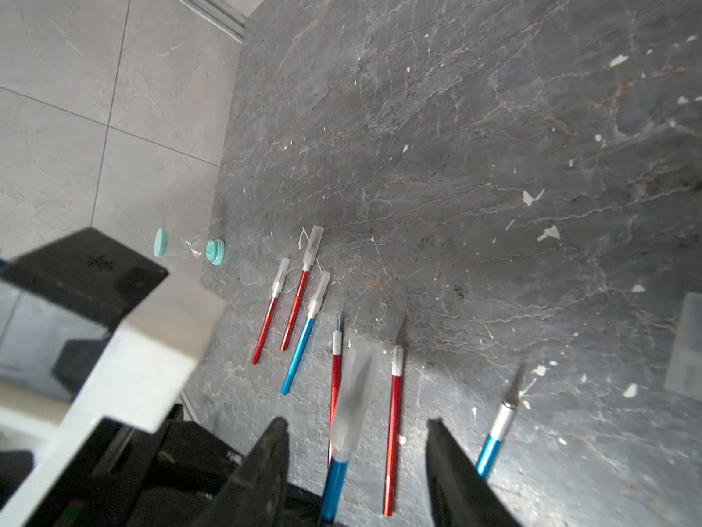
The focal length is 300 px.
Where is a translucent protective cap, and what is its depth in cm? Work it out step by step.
Location: (316, 236)
Edge pixels: (305, 270), (318, 226)
Size in the image = √((318 - 305)² + (270 - 226)²) = 46 px
Actual size ≈ 4.7 cm
Depth = focal length · actual size / size in the image = 300 · 4.7 / 46 = 30.7 cm
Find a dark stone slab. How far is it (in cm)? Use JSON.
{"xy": [491, 84], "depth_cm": 20.7}
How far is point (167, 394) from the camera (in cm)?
7.2
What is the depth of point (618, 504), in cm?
13.8
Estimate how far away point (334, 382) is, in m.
0.274
